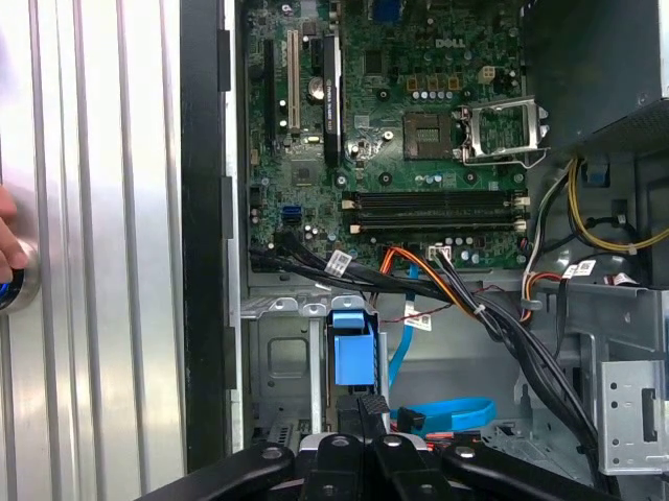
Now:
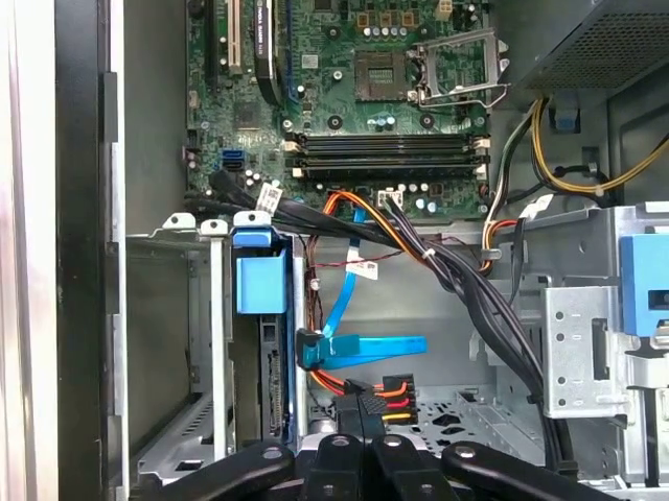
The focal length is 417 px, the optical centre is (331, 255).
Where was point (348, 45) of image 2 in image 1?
[397, 106]
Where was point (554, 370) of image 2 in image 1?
[609, 433]
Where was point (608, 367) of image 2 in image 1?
[656, 431]
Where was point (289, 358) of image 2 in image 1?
hidden
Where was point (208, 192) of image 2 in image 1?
[270, 245]
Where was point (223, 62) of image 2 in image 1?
[282, 124]
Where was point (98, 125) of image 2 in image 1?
[219, 226]
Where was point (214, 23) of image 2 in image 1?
[274, 86]
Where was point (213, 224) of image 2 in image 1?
[313, 308]
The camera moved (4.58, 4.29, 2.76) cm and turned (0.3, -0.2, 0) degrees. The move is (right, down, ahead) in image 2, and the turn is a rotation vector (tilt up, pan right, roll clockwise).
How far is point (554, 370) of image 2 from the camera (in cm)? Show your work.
Match in image 1: (609, 433)
Lens distortion: small
With the camera's turn undone = (609, 433) rotated by (-0.3, 0.2, 0) degrees = (612, 436)
Parallax in y = 436 − 370 = 66 px
Pixels from centre = 436 − 255 = 181 px
Depth = (focal length × move down − pixels from centre × move ahead) ÷ parallax = (417 × 4.29 − 181 × 2.76) ÷ 66 = (1788.93 − 499.56) ÷ 66 = 1289.37 ÷ 66 = 19.5 cm
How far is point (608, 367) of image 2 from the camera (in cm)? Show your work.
Match in image 1: (656, 431)
Lens distortion: small
With the camera's turn undone = (656, 431) rotated by (-0.3, 0.2, 0) degrees = (659, 434)
Parallax in y = 434 − 367 = 67 px
Pixels from centre = 434 − 255 = 179 px
Depth = (focal length × move down − pixels from centre × move ahead) ÷ parallax = (417 × 4.29 − 179 × 2.76) ÷ 67 = (1788.93 − 494.04) ÷ 67 = 1294.89 ÷ 67 = 19.3 cm
